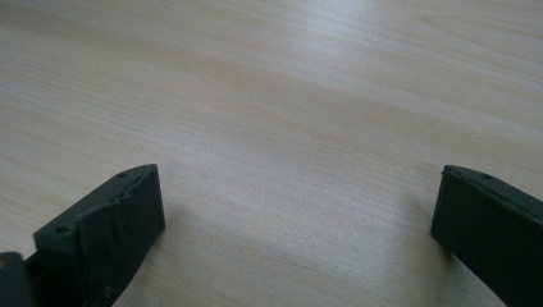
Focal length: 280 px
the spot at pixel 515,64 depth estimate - 13.5 centimetres.
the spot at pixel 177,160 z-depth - 11.3 centimetres.
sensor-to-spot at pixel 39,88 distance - 12.8 centimetres.
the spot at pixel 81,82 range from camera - 13.0 centimetres.
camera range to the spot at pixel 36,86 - 12.9 centimetres.
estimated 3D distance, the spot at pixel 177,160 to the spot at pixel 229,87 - 4.2 centimetres.
